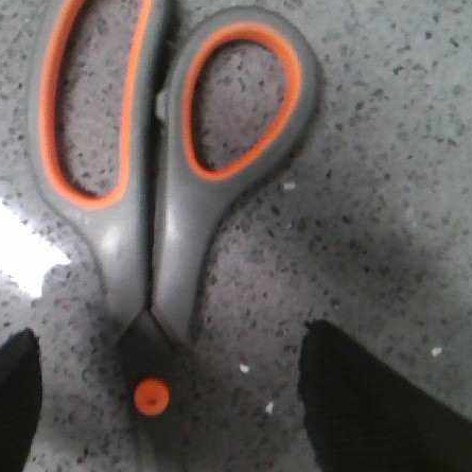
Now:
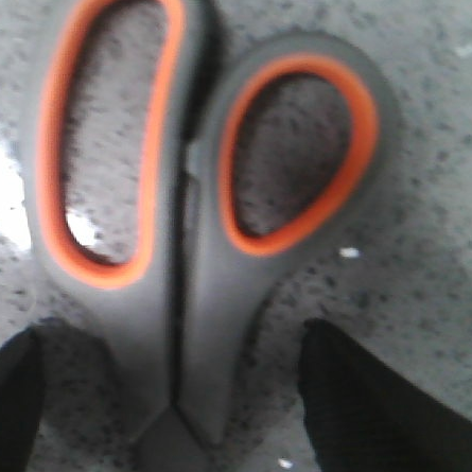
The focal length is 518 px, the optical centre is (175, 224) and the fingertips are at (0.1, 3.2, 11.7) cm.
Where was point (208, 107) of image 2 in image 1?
[173, 66]
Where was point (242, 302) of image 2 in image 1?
[201, 219]
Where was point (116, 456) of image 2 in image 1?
[101, 364]
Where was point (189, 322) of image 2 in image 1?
[159, 238]
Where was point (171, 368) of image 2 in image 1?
[145, 279]
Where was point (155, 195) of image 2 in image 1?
[131, 132]
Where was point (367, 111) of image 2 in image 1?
[295, 66]
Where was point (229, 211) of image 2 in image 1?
[190, 143]
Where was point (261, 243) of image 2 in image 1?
[216, 172]
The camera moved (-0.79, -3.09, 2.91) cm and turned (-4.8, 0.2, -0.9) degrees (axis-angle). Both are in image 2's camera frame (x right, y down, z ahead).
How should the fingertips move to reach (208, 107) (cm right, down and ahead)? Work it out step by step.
Match in image 1: (173, 66)
Lens distortion: small
Corrected for the turn = (173, 66) rotated by (4.8, -0.2, 0.9) degrees = (174, 17)
Parallax in y = 17 - 107 = -90 px
Pixels from centre = 17 - 224 = -207 px
Depth = (focal length × move down - pixels from centre × move ahead) / parallax = (518 × (-3.09) - (-207) × 2.91) / (-90) = (-1600.62 - (-602.37)) / (-90) = -998.25 / (-90) = 11.1 cm
Right of the camera = (x - centre x) × depth / focal length = (208 - 175) × 11.1 / 518 = 0.7 cm
Down from the camera = (y - centre y) × depth / focal length = (107 - 224) × 11.1 / 518 = -2.5 cm
Offset = (right, down, depth) - fingertips = (0.7, -2.5, 11.1) - (0.1, 3.2, 11.7) = (0.6, -5.7, -0.6) cm
Is that point where the fingertips would close? no
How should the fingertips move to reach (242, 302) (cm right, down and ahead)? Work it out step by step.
Match in image 1: (201, 219)
Lens distortion: small
Corrected for the turn = (201, 219) rotated by (4.8, -0.2, 0.9) degrees = (200, 176)
Parallax in y = 176 - 302 = -126 px
Pixels from centre = 176 - 224 = -48 px
Depth = (focal length × move down - pixels from centre × move ahead) / parallax = (518 × (-3.09) - (-48) × 2.91) / (-126) = (-1600.62 - (-139.68)) / (-126) = -1460.94 / (-126) = 11.6 cm
Right of the camera = (x - centre x) × depth / focal length = (242 - 175) × 11.6 / 518 = 1.5 cm
Down from the camera = (y - centre y) × depth / focal length = (302 - 224) × 11.6 / 518 = 1.7 cm
Offset = (right, down, depth) - fingertips = (1.5, 1.7, 11.6) - (0.1, 3.2, 11.7) = (1.4, -1.5, -0.1) cm
Is that point where the fingertips would close? maybe
